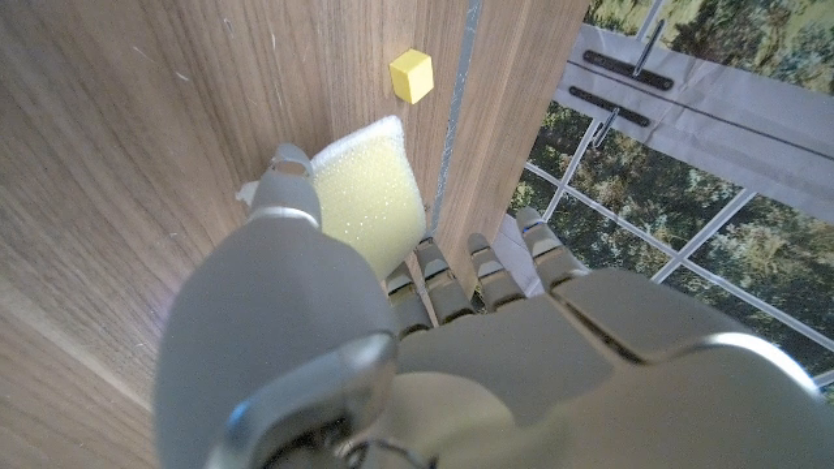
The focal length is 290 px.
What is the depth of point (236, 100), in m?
0.177
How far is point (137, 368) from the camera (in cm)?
22.5
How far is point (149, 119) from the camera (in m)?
0.154
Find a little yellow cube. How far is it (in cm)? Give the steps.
Location: (413, 73)
Opposite edges: (390, 80), (433, 72)
Apparent size = √((433 - 390)² + (80 - 72)²) = 44 px
True size ≈ 3.5 cm
Depth = focal length · true size / apparent size = 290 · 3.5 / 44 = 23.1 cm
